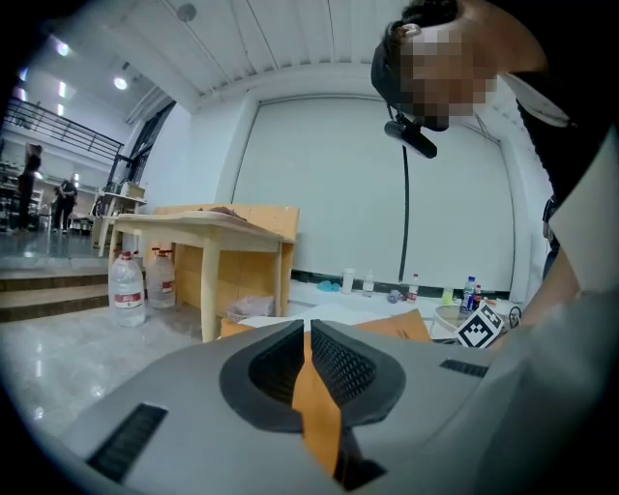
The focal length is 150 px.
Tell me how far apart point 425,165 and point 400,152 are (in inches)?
10.77

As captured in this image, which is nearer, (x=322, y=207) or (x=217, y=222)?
(x=217, y=222)

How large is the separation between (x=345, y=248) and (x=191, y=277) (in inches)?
57.45

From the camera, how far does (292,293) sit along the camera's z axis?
3.509 ft

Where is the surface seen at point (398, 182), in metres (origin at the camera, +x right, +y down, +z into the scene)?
(0.833, -0.609, 1.135)

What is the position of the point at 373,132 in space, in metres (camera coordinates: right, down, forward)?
(0.676, -1.185, 1.180)

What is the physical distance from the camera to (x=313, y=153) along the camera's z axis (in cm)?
128.8

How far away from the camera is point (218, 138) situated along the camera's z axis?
1282 mm

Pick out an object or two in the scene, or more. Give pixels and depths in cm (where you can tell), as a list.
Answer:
- pillow [397, 327]
- wooden table [209, 232]: 37.9 cm

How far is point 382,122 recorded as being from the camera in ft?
3.810

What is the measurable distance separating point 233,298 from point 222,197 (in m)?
0.996

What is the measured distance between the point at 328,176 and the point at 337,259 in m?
0.763

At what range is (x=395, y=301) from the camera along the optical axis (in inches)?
35.93

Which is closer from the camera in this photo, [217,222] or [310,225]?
[217,222]

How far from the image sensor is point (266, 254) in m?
1.059

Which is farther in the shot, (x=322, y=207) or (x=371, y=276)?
(x=322, y=207)

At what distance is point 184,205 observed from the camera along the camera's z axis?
1281 mm

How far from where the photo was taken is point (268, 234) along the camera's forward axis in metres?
0.536
